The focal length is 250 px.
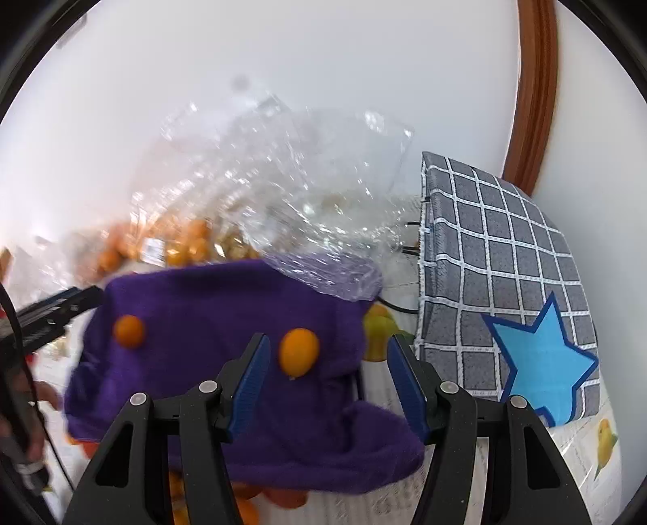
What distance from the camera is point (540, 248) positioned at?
0.744 ft

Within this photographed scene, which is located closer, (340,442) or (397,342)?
(397,342)

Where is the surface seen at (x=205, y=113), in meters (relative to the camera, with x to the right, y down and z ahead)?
(-0.181, -0.238, 0.277)

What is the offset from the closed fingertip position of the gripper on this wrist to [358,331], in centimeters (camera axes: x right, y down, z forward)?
(2.3, 0.9, 6.6)

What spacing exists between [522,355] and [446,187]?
202mm

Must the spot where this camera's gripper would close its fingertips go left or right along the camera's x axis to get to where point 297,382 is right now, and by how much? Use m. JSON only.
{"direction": "left", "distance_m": 0.027}

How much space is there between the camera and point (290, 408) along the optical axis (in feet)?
0.593

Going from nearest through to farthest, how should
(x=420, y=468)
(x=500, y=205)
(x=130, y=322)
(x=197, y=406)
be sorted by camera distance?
(x=197, y=406)
(x=420, y=468)
(x=130, y=322)
(x=500, y=205)

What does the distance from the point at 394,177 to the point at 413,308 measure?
133 millimetres

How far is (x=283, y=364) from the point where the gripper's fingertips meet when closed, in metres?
0.084

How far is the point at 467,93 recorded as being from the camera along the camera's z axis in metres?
0.282

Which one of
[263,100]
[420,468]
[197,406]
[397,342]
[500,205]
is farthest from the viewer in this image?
[263,100]

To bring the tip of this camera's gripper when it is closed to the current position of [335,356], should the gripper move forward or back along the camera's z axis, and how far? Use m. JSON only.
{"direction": "forward", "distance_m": 0.065}

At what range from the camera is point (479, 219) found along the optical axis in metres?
0.247

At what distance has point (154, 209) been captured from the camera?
0.304m

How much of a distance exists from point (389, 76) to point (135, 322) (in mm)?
463

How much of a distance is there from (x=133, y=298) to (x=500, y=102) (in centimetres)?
66.0

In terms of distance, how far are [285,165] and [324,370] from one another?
0.689 feet

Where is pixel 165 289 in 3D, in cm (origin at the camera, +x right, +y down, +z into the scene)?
(-19.7, 1.8, 25.7)

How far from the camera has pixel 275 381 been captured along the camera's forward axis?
0.197m

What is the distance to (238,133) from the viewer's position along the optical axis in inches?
11.02

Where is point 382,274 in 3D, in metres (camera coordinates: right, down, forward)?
(0.049, -0.001, 0.221)

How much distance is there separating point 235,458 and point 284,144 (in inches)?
12.16

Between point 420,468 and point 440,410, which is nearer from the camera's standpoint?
point 440,410

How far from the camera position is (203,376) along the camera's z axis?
0.199 meters

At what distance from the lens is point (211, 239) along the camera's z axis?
0.306m

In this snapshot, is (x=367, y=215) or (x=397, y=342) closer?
(x=397, y=342)
